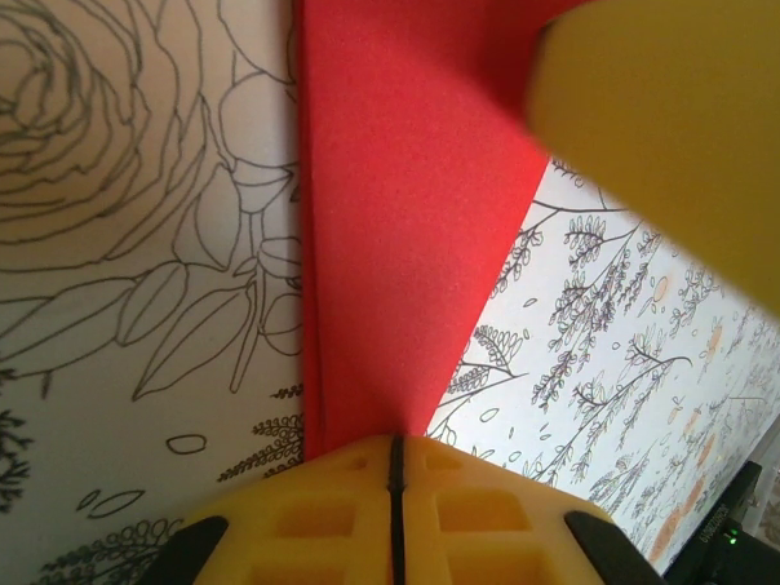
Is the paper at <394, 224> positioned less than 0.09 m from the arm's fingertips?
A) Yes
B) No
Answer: A
